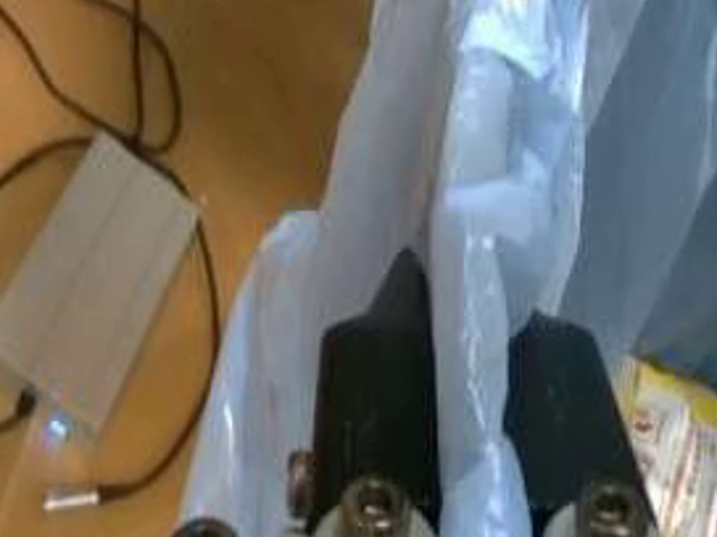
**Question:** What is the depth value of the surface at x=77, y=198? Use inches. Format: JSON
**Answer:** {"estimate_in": 36.2}

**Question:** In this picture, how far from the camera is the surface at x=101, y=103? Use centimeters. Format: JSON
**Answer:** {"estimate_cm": 104.1}

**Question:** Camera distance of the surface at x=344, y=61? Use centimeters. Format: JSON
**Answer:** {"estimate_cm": 128.8}

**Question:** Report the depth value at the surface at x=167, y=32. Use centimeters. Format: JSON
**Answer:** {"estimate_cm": 113.8}

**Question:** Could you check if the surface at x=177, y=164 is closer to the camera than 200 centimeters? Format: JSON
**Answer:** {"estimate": true}

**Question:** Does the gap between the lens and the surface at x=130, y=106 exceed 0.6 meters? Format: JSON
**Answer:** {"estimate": true}

